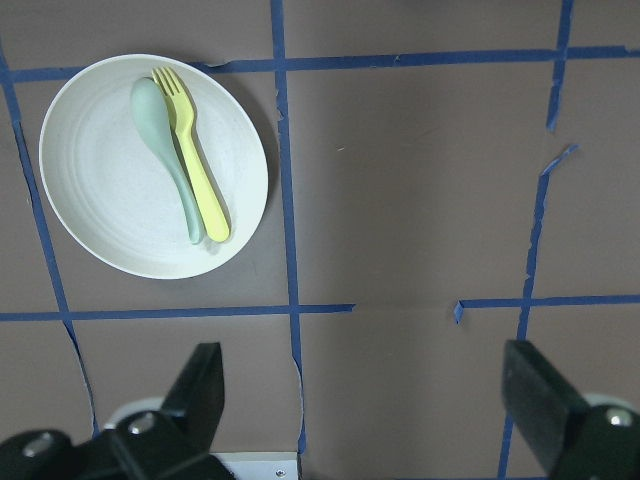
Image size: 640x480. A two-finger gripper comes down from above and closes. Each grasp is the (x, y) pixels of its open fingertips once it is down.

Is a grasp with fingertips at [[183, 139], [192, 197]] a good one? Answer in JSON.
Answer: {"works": false, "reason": "too_narrow"}

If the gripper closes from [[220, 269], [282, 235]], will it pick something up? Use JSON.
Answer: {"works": false, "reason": "finger_hits_object"}

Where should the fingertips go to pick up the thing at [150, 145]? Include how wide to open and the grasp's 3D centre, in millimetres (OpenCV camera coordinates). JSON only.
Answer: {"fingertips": [[156, 185], [218, 144]], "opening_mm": 72, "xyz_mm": [-129, -67, 430]}

